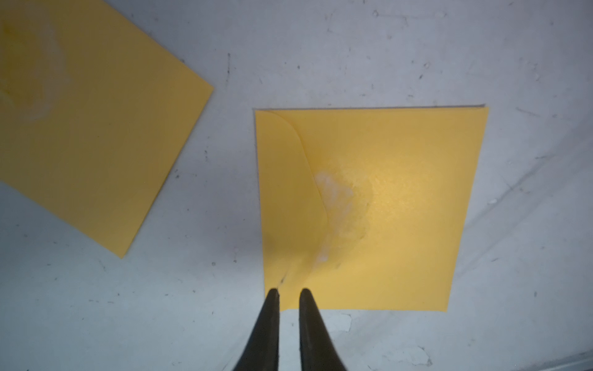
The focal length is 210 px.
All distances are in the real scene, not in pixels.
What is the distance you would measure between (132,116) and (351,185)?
0.380 ft

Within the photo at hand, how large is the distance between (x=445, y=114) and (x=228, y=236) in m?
0.13

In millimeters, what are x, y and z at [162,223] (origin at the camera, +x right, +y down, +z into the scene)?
(-74, 22, 120)

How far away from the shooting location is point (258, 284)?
12.8cm

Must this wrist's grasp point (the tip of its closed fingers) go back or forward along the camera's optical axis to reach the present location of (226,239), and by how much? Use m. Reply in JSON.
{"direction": "forward", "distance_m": 0.026}

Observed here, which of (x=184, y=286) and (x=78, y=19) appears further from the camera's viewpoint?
(x=184, y=286)

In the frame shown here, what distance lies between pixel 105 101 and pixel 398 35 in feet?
0.47

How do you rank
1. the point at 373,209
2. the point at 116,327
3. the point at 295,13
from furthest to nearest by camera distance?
the point at 116,327 → the point at 373,209 → the point at 295,13

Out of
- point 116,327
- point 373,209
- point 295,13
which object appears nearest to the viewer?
point 295,13

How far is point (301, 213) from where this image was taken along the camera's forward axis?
11.5 centimetres

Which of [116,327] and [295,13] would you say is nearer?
[295,13]

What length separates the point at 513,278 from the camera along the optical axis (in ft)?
0.39

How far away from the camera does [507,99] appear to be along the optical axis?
0.10 meters

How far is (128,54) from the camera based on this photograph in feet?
0.32

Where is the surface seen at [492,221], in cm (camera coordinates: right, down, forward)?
(10.8, 1.9, 11.1)

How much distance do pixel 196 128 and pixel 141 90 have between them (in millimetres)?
30

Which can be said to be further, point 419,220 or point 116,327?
point 116,327

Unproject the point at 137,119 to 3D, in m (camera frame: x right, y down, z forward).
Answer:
(-0.078, -0.030, 0.105)

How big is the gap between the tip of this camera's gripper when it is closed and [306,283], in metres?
0.03

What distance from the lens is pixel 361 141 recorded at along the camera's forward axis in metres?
0.10

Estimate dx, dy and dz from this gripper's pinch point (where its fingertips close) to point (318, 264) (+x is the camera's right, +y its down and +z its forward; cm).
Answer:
(1.6, -0.6, 2.7)

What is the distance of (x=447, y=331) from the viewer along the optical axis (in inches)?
5.14

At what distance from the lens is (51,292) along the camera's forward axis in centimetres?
13.6

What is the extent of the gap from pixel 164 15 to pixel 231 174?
0.07 meters

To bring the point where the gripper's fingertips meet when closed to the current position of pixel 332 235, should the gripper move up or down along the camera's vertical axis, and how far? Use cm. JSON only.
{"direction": "up", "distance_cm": 2.3}

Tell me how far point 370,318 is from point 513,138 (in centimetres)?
11.9

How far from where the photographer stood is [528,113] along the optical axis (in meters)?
0.10
